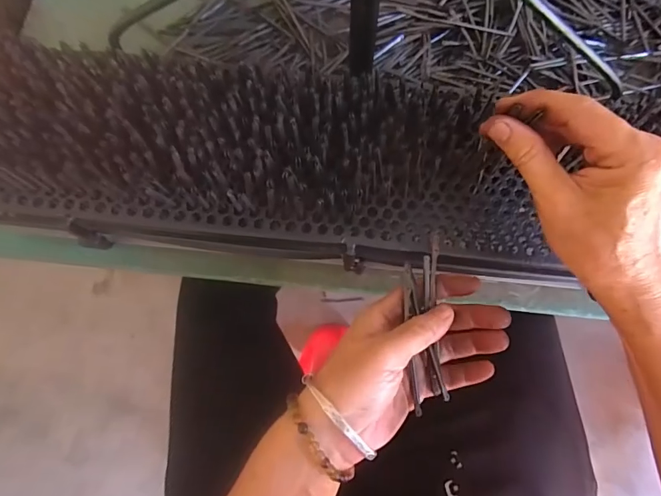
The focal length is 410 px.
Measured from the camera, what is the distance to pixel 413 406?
0.932 feet

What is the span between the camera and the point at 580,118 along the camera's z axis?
7.74 inches

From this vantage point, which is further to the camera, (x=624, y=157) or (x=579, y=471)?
(x=579, y=471)

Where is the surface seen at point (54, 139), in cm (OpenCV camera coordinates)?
(-18.9, -7.7, 29.1)

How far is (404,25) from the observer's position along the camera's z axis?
41.9 cm

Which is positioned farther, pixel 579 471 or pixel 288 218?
pixel 579 471

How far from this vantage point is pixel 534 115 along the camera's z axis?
0.698 feet

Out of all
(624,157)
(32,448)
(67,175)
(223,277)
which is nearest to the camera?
(624,157)

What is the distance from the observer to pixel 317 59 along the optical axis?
16.30 inches

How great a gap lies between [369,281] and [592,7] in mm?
383

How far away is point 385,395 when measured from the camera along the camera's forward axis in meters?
0.249

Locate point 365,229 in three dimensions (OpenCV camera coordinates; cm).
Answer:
(2.7, -1.5, 30.2)

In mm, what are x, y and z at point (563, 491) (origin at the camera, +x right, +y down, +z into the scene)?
(212, 217, 375)

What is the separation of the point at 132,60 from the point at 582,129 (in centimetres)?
31.2

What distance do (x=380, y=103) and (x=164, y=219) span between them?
0.594 ft

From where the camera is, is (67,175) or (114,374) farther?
(114,374)

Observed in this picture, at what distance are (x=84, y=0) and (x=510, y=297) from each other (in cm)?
55.4

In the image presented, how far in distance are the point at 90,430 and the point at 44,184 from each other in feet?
2.570

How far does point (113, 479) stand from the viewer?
0.921m

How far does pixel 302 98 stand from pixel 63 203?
0.626 feet

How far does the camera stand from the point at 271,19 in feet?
1.430

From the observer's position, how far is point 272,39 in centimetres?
43.0

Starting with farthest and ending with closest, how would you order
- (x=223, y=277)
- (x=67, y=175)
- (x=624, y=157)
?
1. (x=223, y=277)
2. (x=67, y=175)
3. (x=624, y=157)
